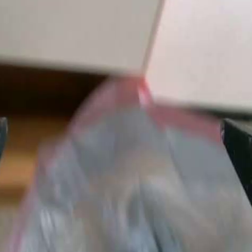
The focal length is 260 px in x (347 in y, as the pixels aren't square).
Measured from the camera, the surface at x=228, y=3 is 88.1 centimetres away.
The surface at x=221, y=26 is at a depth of 91.2 centimetres.
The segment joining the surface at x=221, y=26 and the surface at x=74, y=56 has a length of 67.2 centimetres.
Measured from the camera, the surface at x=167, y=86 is 94.7 centimetres away.
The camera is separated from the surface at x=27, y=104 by 70.4 centimetres.
